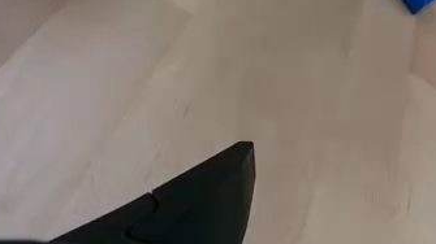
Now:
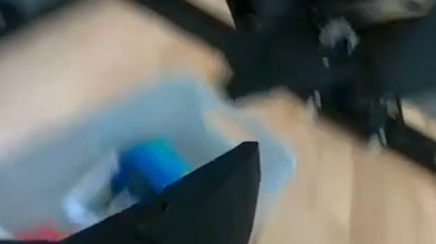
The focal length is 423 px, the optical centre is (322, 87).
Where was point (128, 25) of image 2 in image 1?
out of view
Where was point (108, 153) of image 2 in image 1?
out of view
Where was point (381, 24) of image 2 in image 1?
moved
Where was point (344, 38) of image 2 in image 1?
out of view
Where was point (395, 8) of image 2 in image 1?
out of view
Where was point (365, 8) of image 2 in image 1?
out of view
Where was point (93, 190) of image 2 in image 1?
out of view
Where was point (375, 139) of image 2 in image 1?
out of view
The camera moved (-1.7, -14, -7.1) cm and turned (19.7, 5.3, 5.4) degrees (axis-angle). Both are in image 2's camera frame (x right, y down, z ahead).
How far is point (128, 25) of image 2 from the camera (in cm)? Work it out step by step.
In image 1: out of view, so can't triangulate
Depth by eye ~ 50.8 cm
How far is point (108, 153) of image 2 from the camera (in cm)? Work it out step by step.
In image 1: out of view, so can't triangulate
Depth by eye ~ 31.0 cm
